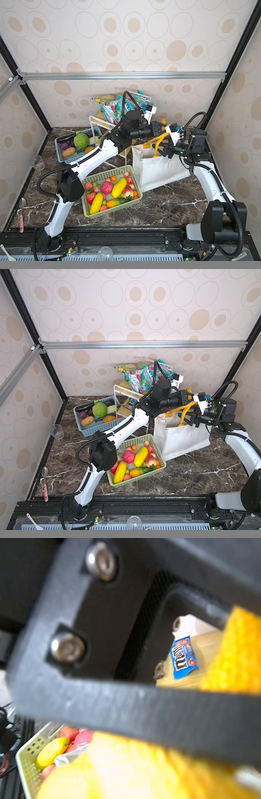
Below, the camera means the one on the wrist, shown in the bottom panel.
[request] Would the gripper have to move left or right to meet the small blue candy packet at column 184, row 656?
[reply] right
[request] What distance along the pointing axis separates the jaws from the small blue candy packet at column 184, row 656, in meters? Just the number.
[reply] 0.234
